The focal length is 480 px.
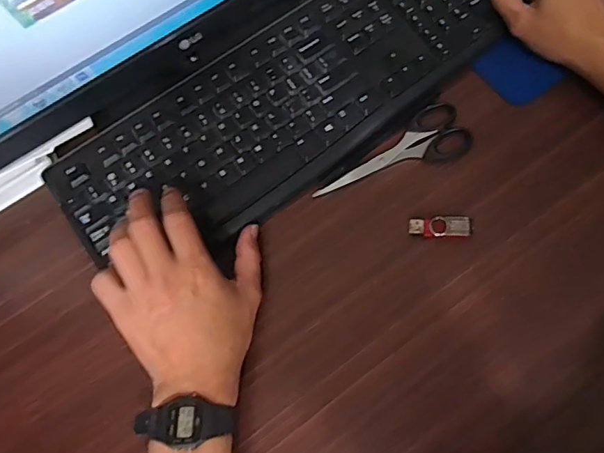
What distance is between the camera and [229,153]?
1.467 ft

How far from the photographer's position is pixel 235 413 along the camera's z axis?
0.385 m

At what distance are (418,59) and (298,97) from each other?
120mm

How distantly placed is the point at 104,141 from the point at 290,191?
176mm

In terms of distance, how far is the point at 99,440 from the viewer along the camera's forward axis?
409 millimetres

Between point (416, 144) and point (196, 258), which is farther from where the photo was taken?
point (416, 144)

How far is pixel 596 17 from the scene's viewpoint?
38.5 cm

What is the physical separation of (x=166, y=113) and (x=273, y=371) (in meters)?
0.255

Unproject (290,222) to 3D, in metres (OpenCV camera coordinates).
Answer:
(-0.009, -0.003, 0.436)

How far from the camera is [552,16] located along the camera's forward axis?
39.6 centimetres

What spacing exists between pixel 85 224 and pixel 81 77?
0.409 ft

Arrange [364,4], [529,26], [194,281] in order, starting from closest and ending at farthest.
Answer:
[194,281] → [529,26] → [364,4]

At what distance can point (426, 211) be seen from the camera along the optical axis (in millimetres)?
427

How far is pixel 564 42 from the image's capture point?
1.295 feet

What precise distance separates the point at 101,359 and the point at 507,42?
1.529ft

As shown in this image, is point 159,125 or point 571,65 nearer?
point 571,65

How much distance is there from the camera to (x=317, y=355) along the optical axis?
1.316 ft

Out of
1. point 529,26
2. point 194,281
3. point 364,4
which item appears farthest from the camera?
point 364,4

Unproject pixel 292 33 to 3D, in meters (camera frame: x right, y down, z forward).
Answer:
(-0.007, -0.187, 0.469)

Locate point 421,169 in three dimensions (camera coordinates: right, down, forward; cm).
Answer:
(11.2, -5.3, 43.2)

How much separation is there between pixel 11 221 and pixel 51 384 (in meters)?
0.173

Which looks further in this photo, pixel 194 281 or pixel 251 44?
pixel 251 44

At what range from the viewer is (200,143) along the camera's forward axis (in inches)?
17.82
